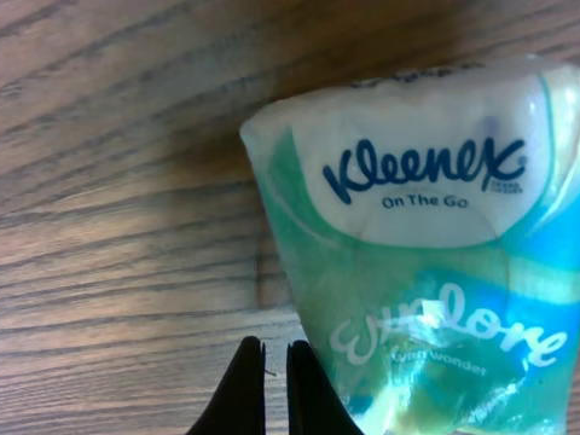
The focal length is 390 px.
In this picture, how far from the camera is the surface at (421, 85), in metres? The surface at (421, 85) sits about 0.061 metres away.
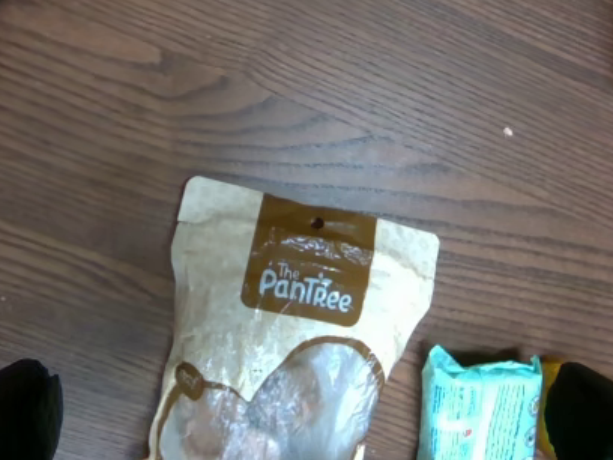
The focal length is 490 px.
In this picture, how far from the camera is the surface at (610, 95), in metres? The surface at (610, 95) sits about 0.324 metres away.
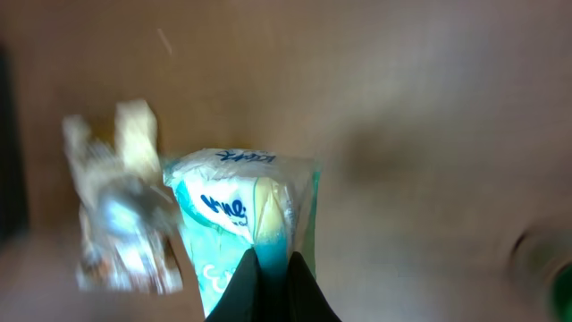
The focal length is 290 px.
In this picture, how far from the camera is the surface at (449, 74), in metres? The surface at (449, 74) sits about 0.252 metres away.
